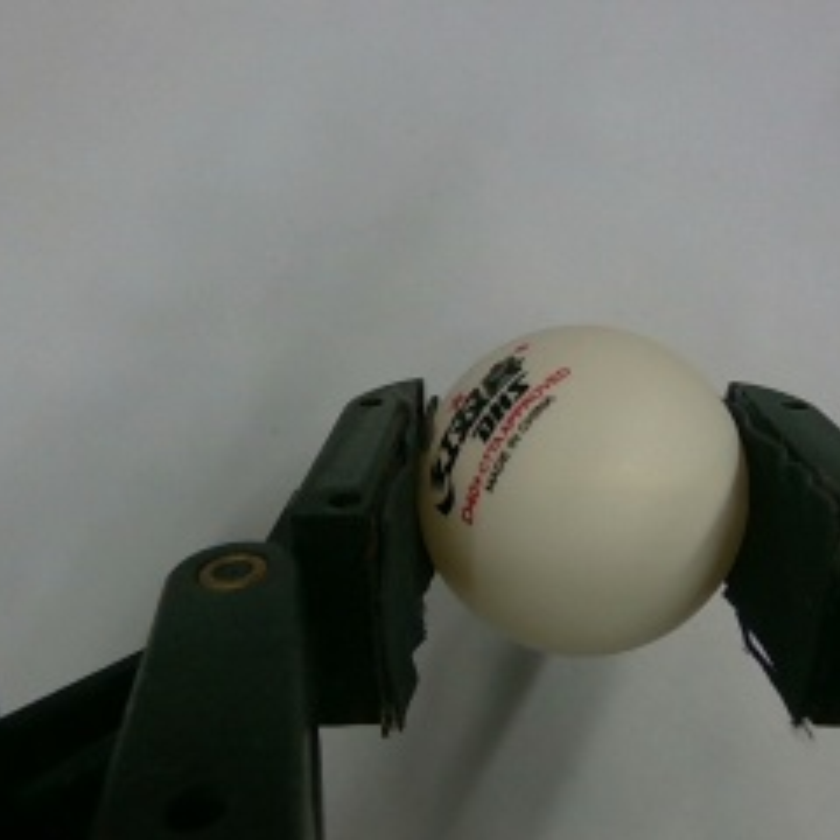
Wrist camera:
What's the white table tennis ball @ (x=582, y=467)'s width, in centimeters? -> 3.2 centimeters.
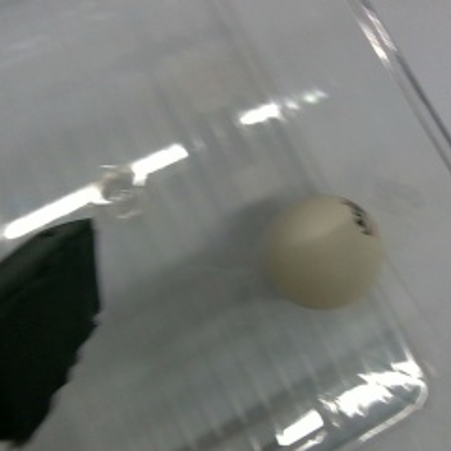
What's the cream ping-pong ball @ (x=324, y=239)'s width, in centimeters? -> 4.1 centimeters.
